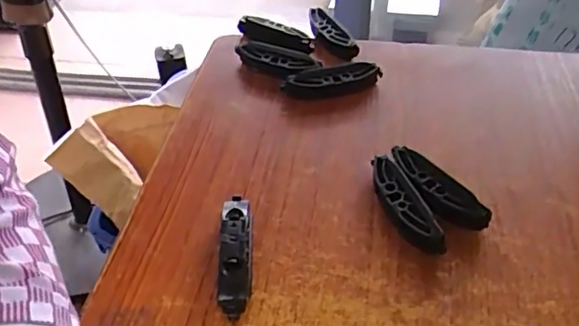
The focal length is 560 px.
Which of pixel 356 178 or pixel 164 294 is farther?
pixel 356 178

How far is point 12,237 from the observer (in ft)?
0.83

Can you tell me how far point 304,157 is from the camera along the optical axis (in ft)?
1.28

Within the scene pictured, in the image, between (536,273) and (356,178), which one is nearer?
(536,273)

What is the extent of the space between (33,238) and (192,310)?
95 millimetres

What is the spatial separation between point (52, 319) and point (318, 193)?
18.4cm

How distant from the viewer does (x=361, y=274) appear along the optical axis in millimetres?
324

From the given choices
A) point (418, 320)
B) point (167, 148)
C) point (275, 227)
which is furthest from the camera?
point (167, 148)

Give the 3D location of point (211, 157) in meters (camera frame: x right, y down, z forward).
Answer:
(-0.055, -0.004, 0.391)

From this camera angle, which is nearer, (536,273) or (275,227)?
(536,273)

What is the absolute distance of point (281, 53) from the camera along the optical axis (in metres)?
0.46

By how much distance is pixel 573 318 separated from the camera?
0.976 ft

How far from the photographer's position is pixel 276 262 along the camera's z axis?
331 mm

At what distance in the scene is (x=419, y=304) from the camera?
310 millimetres

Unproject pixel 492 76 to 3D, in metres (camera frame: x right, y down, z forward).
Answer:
(0.162, -0.069, 0.445)

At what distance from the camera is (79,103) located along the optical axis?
1447 millimetres

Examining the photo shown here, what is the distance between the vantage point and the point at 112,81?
1.40m

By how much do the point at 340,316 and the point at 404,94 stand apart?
203mm

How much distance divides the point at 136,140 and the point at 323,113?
42.3 centimetres

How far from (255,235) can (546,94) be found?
259 mm

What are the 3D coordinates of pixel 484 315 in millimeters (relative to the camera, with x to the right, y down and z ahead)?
(106, 83, 303)

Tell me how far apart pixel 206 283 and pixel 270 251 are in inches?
1.66

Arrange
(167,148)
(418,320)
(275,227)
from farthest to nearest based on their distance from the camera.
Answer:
(167,148) → (275,227) → (418,320)
